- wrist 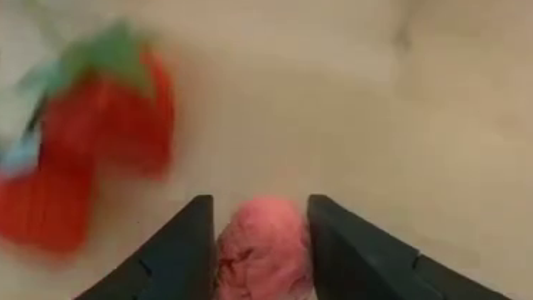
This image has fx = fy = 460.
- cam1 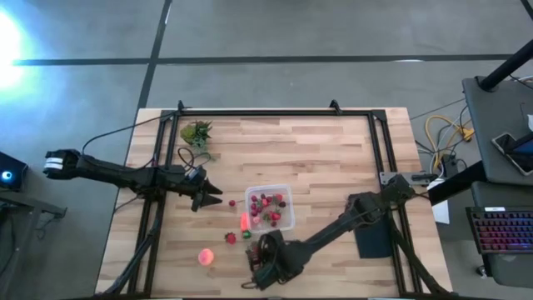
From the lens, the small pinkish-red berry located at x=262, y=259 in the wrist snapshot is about 10 cm away.
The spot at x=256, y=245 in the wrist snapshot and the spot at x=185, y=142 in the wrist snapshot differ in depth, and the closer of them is the spot at x=256, y=245 in the wrist snapshot.
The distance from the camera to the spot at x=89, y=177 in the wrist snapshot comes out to 12 cm.
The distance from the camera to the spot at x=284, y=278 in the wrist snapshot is 10 cm.
